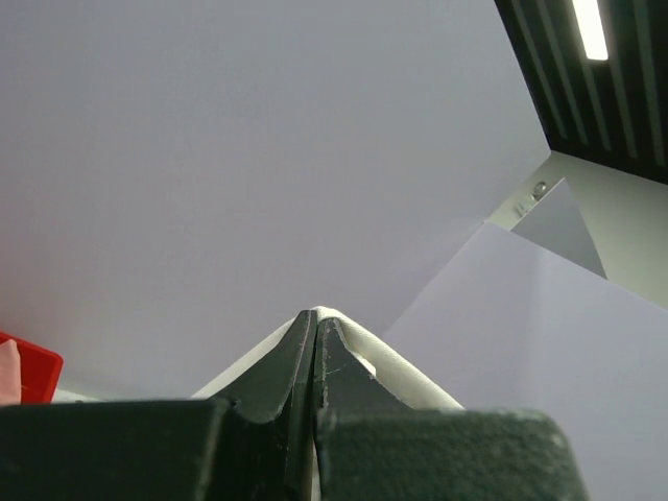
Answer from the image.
Question: In this picture, how far from the camera is the spot at (x=640, y=311)?
Answer: I'd say 35.1in.

Question: I'd like the distance from the camera to the spot at (x=334, y=456).
Answer: About 1.2in from the camera.

Question: For this image, is the spot at (x=503, y=378) less than 30in away from the camera?
Answer: no

Question: Report the depth value at the spot at (x=148, y=398).
Answer: The spot at (x=148, y=398) sits about 37.0in away.

Question: Has the spot at (x=491, y=284) got more than 30in of space between it and the camera?
Answer: yes

Question: Let me know the depth of the spot at (x=414, y=260).
Answer: Estimated at 44.9in.

